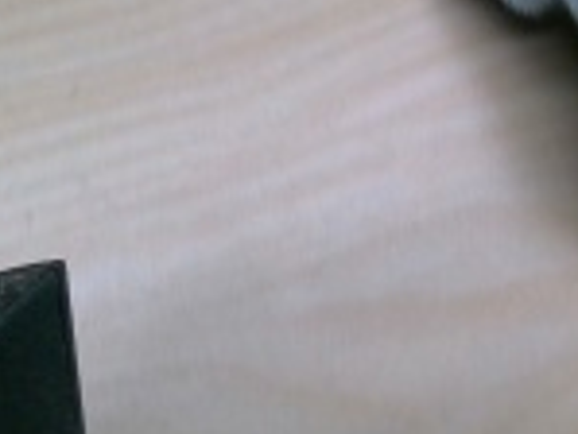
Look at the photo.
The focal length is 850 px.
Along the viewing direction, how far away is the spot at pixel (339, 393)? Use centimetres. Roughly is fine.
~14 centimetres
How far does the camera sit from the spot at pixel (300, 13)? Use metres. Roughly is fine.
~0.18 metres
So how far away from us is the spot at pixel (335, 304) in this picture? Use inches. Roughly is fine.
~6 inches
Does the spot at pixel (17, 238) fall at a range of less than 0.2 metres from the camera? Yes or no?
yes
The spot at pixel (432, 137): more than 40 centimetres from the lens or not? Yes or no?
no
